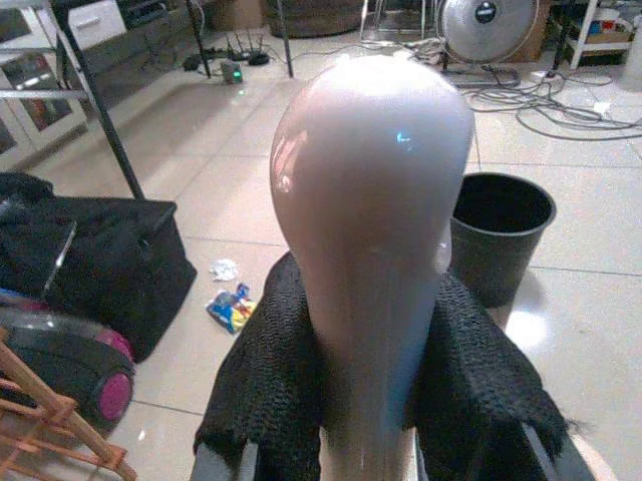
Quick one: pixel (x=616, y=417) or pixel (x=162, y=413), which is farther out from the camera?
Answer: pixel (x=162, y=413)
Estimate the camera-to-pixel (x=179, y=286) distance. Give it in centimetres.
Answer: 98.6
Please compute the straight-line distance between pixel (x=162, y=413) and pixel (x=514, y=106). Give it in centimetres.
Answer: 165.0
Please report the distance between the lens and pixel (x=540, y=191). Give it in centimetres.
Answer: 84.9
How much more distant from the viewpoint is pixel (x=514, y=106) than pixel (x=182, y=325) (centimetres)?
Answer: 70.8
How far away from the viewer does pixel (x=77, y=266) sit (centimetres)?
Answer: 76.1
